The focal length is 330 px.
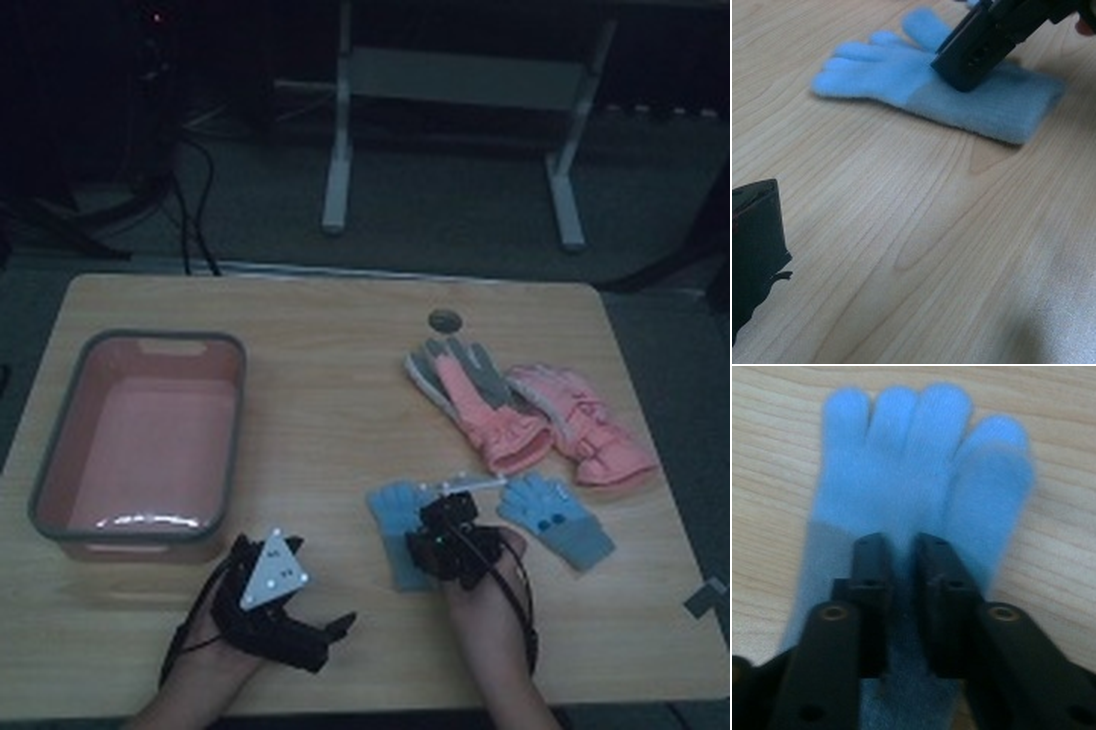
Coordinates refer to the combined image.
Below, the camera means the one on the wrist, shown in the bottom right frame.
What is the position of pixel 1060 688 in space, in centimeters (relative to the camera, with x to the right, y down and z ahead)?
(2.1, 2.1, 5.2)

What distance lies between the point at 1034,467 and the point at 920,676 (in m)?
0.09

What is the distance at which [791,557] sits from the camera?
0.12 meters

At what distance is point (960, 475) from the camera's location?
10.1 cm

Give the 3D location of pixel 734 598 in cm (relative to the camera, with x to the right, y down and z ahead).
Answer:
(-6.6, 1.9, 11.4)

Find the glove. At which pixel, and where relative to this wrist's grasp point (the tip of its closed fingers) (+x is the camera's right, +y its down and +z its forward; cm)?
(910,463), offset (0.6, -3.3, -0.8)

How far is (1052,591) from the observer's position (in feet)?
0.38

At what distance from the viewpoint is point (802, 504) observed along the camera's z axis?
12.4 cm

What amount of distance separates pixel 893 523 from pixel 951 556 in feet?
0.07

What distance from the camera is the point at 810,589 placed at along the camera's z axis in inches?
3.81

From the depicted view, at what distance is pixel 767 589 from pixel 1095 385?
14.9 cm

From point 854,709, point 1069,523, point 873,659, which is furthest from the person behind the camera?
point 1069,523

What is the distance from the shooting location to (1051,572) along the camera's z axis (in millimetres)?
119

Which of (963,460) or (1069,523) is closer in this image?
(963,460)

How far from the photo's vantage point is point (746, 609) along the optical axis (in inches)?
4.44

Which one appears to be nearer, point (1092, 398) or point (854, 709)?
point (854, 709)

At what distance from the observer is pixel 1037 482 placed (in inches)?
5.04
